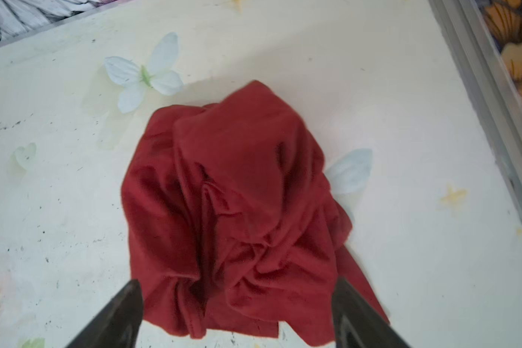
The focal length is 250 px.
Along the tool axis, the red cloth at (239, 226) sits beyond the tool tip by 0.099 m.
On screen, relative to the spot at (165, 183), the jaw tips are lower.
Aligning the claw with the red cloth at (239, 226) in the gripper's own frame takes 0.005 m right and 0.063 m down.
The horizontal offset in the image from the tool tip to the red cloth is 0.005 m right.
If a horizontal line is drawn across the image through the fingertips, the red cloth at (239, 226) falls above it.
